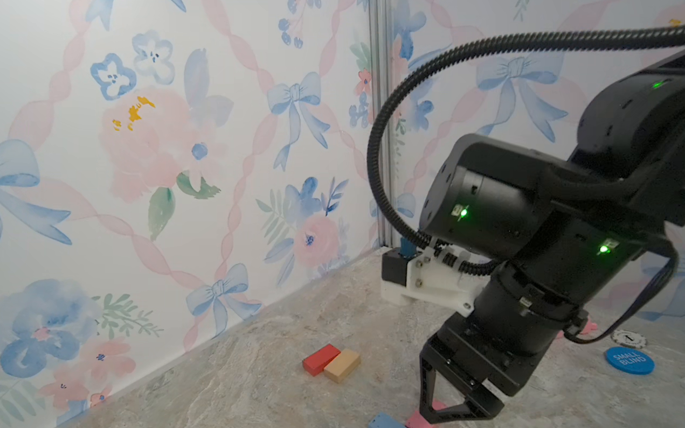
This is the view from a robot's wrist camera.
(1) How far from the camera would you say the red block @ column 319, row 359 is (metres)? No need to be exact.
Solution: 0.57 m.
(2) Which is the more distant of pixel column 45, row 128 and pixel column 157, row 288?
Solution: Pixel column 157, row 288.
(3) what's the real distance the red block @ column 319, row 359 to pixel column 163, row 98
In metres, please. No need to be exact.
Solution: 0.48 m.
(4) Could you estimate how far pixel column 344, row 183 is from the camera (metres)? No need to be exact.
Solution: 0.93 m.
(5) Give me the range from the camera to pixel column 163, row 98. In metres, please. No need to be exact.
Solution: 0.59 m.
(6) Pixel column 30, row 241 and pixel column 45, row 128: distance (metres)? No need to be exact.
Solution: 0.16 m.
